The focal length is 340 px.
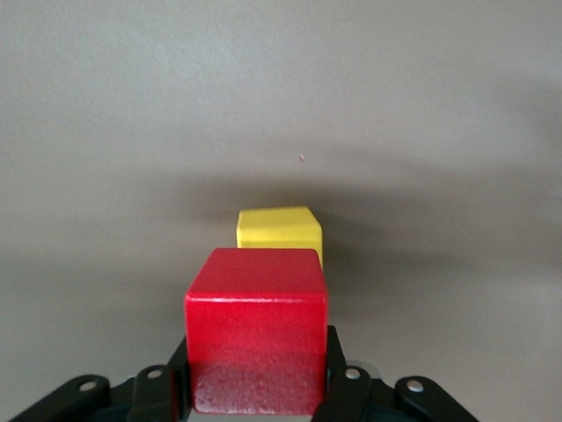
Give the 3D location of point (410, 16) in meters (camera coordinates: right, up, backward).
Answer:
(0.082, 0.128, -0.218)

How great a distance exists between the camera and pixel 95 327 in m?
0.252

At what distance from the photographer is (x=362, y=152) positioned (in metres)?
0.238

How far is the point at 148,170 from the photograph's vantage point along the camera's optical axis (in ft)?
0.747

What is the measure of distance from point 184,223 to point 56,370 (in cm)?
15.5

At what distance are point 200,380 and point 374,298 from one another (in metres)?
0.175

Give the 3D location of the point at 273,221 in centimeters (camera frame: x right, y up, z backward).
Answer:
(-0.6, -0.4, -21.1)

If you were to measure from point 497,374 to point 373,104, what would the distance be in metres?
0.259

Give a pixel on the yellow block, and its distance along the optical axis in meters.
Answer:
[280,232], 0.195 meters

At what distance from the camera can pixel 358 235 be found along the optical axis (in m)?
0.253

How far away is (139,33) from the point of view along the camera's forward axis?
20.7 centimetres

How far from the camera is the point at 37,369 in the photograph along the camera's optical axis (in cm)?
25.6

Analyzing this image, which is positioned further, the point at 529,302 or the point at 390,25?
the point at 529,302

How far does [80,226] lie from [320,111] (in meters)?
0.182

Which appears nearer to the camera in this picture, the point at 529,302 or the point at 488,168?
the point at 488,168

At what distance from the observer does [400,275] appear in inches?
10.41

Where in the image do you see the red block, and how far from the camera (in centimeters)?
(255,330), 12.2 centimeters

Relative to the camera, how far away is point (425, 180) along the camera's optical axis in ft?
0.810

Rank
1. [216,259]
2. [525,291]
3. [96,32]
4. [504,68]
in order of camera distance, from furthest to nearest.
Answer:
[525,291]
[504,68]
[96,32]
[216,259]
